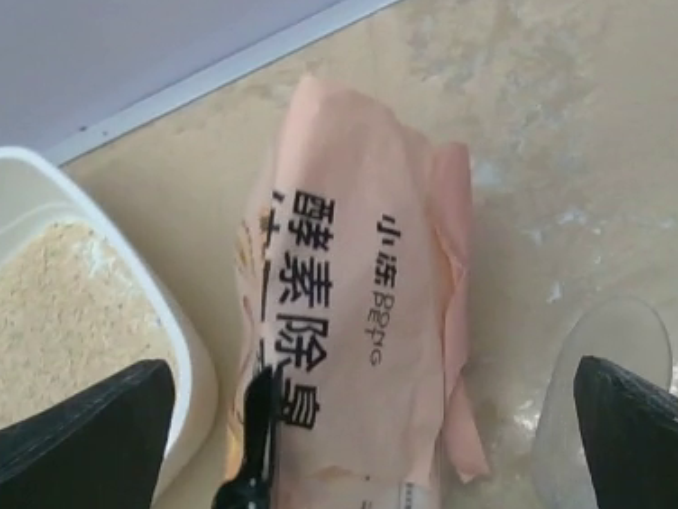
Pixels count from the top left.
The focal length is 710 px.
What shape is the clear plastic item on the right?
It has a rounded, elongated oval outline.

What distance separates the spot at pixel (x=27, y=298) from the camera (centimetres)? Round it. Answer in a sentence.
Along the camera's viewing axis, the spot at pixel (x=27, y=298) is 56 cm out.

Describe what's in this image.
A pink bag printed with Chinese characters lies on a beige surface between a white tub of pale granules and a clear plastic item, with dark gripper fingers at the bottom corners.

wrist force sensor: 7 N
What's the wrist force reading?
The wrist force sensor reads 7 N.

